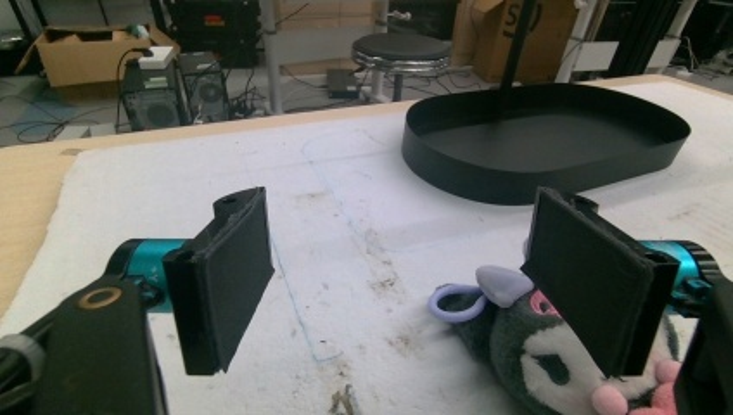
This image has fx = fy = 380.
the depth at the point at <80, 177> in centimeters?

It's roughly 29.0 centimetres from the lens.

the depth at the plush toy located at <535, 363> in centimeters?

It's roughly 14.0 centimetres from the lens.

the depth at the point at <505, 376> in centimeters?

It's roughly 15.1 centimetres from the lens.

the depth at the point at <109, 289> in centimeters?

It's roughly 6.3 centimetres from the lens.

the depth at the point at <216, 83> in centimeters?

It's roughly 149.2 centimetres from the lens.

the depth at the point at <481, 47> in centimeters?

It's roughly 273.0 centimetres from the lens.

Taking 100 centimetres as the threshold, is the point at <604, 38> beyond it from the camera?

yes

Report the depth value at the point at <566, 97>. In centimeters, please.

Around 44.2 centimetres.

